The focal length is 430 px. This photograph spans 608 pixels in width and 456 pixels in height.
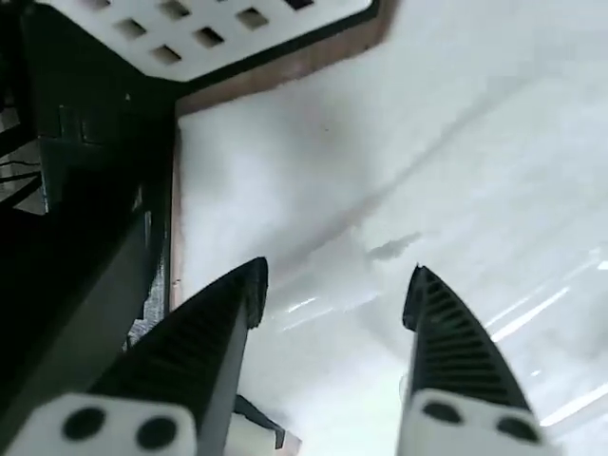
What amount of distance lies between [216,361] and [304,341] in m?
0.080

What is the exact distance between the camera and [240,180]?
0.141m

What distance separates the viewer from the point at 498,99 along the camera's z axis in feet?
0.420

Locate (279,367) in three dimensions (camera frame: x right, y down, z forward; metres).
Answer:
(-0.013, 0.056, 0.172)

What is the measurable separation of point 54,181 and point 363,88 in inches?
4.12

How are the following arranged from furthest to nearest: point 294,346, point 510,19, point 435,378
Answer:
point 294,346
point 510,19
point 435,378

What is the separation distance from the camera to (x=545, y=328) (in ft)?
0.535

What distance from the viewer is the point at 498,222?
146 millimetres

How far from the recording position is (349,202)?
14.4 cm

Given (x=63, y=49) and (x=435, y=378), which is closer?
(x=435, y=378)

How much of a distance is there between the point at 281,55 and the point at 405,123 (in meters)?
0.042

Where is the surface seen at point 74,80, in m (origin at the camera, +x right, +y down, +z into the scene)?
(-0.072, -0.045, 0.130)

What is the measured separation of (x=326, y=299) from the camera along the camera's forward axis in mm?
159

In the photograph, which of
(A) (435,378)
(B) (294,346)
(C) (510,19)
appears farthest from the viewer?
(B) (294,346)

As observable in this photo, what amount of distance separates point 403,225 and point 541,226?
0.046 metres

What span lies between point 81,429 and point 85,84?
0.337ft

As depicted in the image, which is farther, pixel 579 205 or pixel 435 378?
pixel 579 205

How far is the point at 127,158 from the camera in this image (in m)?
0.139

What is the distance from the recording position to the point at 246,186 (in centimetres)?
14.2

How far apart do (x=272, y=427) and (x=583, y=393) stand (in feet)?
0.427

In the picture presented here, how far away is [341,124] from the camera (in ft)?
0.436

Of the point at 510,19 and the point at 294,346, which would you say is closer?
the point at 510,19

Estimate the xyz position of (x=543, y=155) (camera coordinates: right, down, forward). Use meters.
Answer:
(0.073, -0.023, 0.136)
